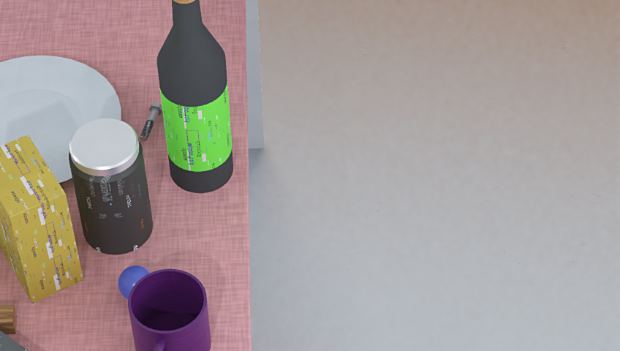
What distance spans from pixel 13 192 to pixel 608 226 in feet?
4.607

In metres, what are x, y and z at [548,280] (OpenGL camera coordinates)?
(0.417, -0.183, -2.596)

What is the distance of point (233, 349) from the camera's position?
1.613m

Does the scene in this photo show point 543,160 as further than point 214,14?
Yes

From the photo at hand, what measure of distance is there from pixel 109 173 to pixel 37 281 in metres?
0.153

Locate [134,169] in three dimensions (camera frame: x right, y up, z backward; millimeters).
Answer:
(-190, 7, -1603)

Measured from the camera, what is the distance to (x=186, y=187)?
1752 millimetres

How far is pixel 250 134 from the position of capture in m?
2.769

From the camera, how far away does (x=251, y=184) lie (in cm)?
274.1

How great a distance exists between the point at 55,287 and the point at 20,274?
42mm

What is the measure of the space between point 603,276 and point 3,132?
3.966ft

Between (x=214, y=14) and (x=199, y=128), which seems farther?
(x=214, y=14)

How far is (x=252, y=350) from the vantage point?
250.6cm

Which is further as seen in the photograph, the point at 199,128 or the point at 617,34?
the point at 617,34

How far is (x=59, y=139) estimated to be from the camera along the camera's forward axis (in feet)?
5.926

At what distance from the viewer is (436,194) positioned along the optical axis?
2.723 meters

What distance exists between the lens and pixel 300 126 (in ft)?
9.297
